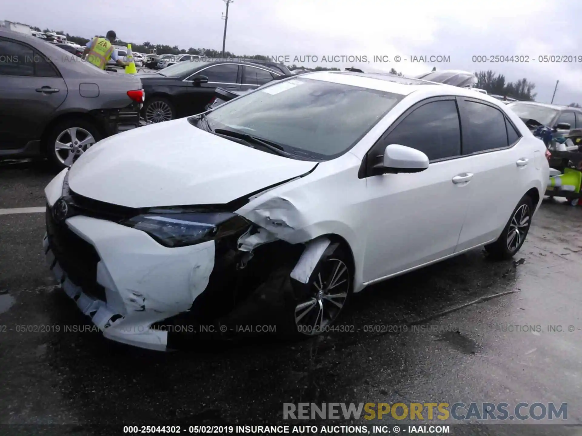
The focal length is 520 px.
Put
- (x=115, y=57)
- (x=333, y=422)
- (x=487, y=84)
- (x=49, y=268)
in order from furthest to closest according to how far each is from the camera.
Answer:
(x=487, y=84)
(x=115, y=57)
(x=49, y=268)
(x=333, y=422)

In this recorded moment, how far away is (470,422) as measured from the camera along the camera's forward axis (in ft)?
9.32

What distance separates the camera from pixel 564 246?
6.11m

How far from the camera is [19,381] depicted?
2641 millimetres

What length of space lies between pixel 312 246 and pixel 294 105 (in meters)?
1.33

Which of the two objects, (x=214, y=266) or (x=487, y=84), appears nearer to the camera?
(x=214, y=266)

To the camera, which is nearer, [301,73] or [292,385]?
[292,385]

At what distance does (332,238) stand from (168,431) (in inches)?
54.9

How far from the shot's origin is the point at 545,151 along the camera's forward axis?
525 centimetres

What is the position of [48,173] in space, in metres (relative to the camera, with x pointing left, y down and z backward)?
(2.98, -0.55, -6.41)

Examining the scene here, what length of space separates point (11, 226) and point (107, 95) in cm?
238

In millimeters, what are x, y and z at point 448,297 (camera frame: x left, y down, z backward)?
(-1285, 651, -4266)

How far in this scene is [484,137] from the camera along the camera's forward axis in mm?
4383

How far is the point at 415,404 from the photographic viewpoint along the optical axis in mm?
2896

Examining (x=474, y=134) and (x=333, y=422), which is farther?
(x=474, y=134)

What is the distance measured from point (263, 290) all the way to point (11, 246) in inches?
93.5

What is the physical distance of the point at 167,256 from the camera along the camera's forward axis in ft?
8.47

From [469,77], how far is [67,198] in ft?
35.5

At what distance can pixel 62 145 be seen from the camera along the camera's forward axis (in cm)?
620

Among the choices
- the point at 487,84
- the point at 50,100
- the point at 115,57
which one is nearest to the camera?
the point at 50,100

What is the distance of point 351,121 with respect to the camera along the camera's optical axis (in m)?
3.58

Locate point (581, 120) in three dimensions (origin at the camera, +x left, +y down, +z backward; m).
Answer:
(-6.39, -2.14, -11.46)

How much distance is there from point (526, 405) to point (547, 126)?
7587 millimetres
